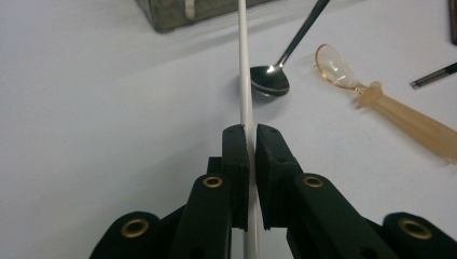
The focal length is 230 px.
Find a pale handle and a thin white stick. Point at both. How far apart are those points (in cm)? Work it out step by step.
Pale handle: pixel (433, 135), depth: about 16.5 cm
Thin white stick: pixel (251, 234), depth: about 8.4 cm
Difference across the image: about 14.2 cm
Depth difference = 16.5 - 8.4 = 8.1 cm
Distance = sqrt(difference across the image^2 + depth difference^2) = sqrt(14.2^2 + 8.1^2) = 16.3 cm
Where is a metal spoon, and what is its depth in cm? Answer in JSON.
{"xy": [268, 79], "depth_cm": 17.0}
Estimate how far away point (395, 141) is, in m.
0.174
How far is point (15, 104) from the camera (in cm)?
15.5
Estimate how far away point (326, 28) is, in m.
0.227
